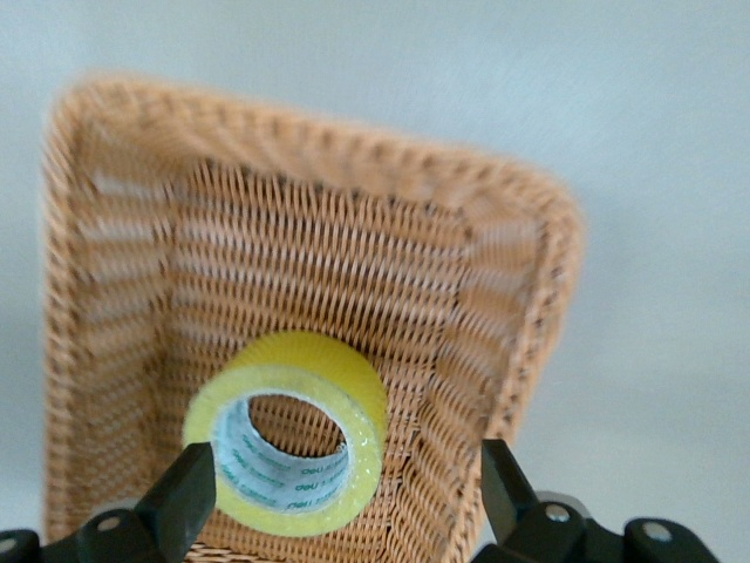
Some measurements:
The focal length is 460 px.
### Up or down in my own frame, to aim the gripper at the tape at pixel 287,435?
Move down.

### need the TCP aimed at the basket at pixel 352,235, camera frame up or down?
Up in the wrist-cam view.

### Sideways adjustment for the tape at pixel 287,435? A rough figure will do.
It's 48 mm to the left.

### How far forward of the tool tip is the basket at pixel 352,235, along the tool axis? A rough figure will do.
Still 103 mm.

